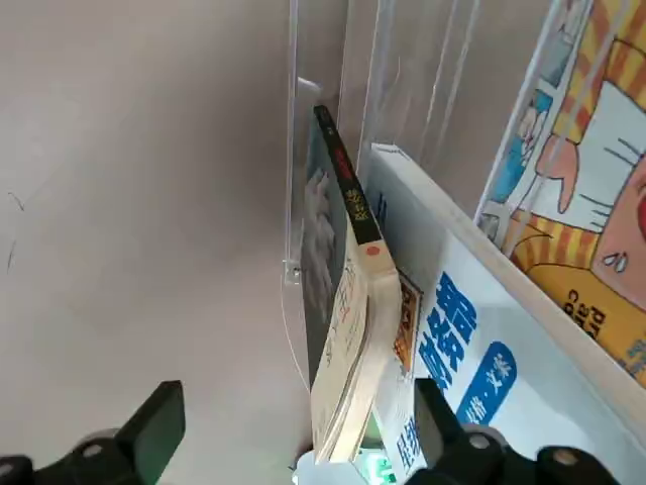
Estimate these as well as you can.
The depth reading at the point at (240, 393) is 56.5 cm.
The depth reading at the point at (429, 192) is 19.7 cm.
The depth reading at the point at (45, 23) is 28.2 cm.
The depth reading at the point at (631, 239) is 11.8 cm.
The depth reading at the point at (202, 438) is 64.3 cm.
